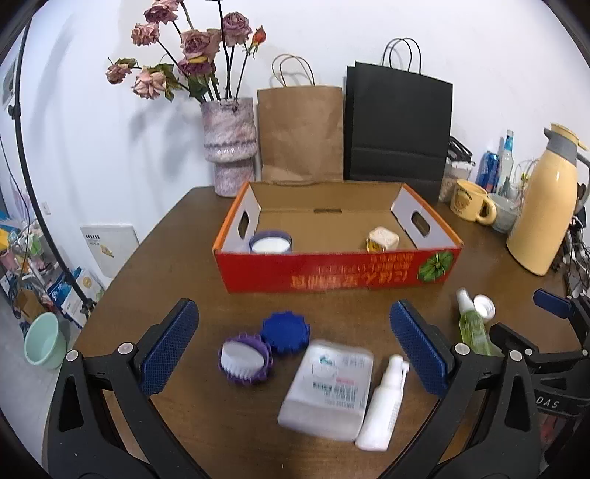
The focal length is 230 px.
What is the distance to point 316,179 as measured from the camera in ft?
1.74

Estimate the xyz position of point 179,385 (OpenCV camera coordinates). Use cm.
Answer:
(-11.6, 15.5, 17.1)

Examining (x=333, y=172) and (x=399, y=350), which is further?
(x=333, y=172)

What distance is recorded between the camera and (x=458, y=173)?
467 mm

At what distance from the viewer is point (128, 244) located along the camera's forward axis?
774 mm

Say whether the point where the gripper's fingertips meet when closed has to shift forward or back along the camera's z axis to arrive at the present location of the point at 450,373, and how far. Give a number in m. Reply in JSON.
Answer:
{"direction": "back", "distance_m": 0.080}

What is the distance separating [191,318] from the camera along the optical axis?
0.10 meters

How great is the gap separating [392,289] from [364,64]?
0.44m

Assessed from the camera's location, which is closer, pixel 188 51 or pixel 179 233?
pixel 188 51

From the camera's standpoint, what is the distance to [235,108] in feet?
1.34

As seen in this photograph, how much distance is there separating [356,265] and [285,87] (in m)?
0.43

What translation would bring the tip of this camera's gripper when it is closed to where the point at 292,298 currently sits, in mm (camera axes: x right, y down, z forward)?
(-1, 46, 147)

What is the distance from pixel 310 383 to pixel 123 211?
2.918 feet

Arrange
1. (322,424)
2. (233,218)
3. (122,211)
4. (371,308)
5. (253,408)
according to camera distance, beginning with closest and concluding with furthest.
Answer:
(322,424)
(253,408)
(371,308)
(233,218)
(122,211)

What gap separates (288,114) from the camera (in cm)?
47.5

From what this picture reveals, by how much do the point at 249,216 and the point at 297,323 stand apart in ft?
0.73

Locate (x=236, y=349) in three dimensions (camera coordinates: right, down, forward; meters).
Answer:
(-0.053, 0.108, 0.188)

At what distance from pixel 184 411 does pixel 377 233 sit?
343mm

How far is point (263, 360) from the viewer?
186 mm

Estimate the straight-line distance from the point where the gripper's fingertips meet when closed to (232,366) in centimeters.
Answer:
10.3

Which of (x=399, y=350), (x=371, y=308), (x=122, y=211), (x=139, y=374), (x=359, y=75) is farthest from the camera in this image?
(x=122, y=211)

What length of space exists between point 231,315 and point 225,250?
8.0 centimetres

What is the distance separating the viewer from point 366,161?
47.0 cm

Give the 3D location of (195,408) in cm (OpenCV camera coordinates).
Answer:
(-9.3, 16.6, 15.3)

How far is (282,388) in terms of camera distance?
0.586 ft

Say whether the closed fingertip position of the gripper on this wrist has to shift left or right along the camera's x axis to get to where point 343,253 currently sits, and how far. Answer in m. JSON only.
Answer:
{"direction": "right", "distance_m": 0.055}

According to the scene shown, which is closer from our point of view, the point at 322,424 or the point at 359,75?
the point at 322,424
